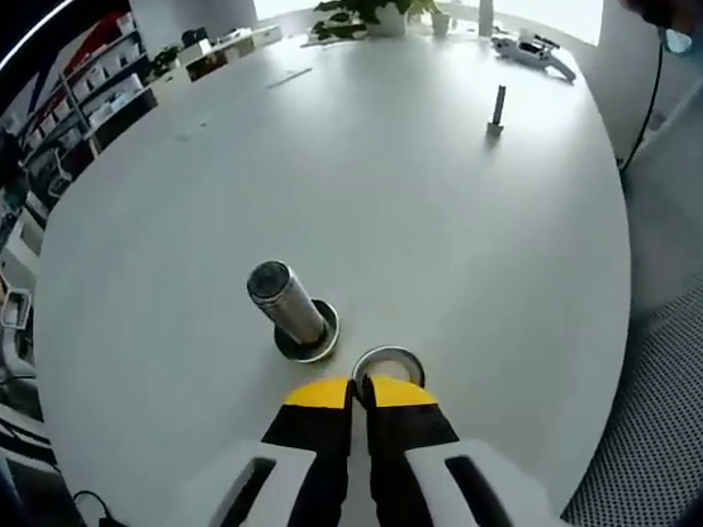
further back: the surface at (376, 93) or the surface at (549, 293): the surface at (376, 93)
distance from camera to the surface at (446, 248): 17.1 cm
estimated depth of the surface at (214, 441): 11.9 cm
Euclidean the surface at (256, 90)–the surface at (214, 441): 53.9 cm
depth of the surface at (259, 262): 18.4 cm
